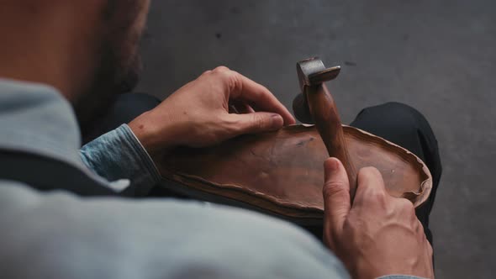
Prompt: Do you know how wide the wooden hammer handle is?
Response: Roughly 2.5 centimeters.

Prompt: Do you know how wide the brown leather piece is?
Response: Roughly 10.3 centimeters.

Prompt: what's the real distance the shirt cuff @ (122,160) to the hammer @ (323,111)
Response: 21.7 centimeters or so.

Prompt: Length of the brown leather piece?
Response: That's around 28.6 centimeters.

